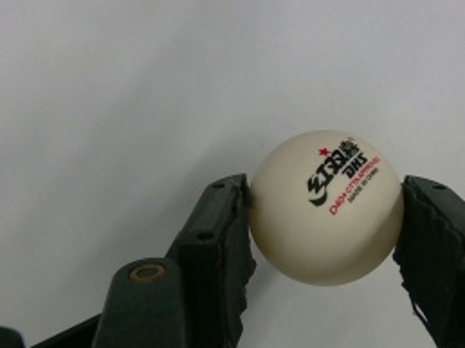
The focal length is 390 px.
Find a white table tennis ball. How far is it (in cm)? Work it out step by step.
Location: (327, 192)
Endpoints: (326, 130), (326, 283)
Span in the image = 283 − 130 = 153 px
True span ≈ 3.8 cm
Distance = focal length × true span / span in the image = 390 × 3.8 / 153 = 9.7 cm
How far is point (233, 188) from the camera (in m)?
0.10
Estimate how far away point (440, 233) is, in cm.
8.1
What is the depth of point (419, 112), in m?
0.16
